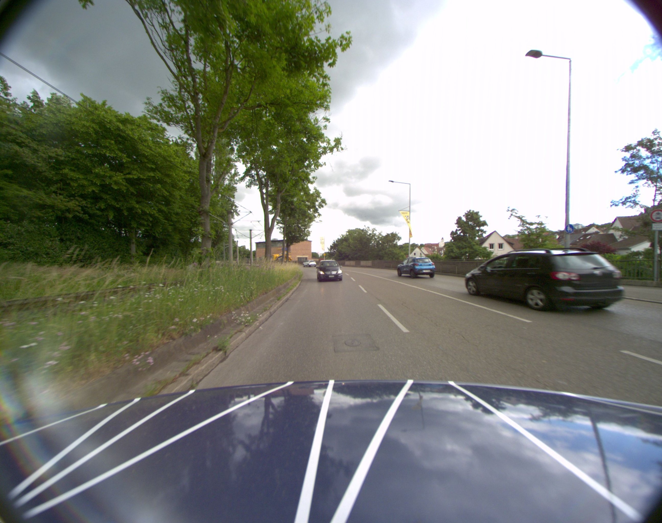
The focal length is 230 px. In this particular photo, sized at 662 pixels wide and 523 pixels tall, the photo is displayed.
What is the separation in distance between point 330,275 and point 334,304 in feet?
25.3

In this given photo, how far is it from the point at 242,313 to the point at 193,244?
32.9 metres

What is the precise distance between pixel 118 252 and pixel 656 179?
122 feet

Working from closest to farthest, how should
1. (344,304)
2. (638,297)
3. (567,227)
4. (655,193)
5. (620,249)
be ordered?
(638,297), (344,304), (567,227), (655,193), (620,249)

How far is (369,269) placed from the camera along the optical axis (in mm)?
32637

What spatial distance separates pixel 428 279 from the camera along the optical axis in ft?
51.8

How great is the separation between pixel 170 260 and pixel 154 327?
30438 millimetres

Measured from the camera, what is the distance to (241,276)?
6.90m

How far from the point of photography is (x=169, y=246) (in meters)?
28.1

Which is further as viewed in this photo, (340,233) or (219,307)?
(340,233)

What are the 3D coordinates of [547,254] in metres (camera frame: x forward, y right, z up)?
(20.09, 18.59, 0.84)

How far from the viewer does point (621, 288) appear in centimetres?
442

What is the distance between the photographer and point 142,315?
3323 millimetres

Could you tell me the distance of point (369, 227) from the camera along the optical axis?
2076 inches

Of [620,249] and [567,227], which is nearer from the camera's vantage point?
[567,227]

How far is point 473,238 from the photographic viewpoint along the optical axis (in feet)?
95.7

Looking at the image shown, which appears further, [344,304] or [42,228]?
[42,228]

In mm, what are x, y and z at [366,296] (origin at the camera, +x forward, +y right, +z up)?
(10160, 1516, -1421)

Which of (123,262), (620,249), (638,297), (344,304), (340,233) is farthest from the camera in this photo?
(340,233)

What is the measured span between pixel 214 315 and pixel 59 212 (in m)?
18.5

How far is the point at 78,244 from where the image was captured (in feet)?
55.0

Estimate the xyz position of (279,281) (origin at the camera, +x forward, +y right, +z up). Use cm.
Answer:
(1074, -245, -81)

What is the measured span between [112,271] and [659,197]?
36.8 metres
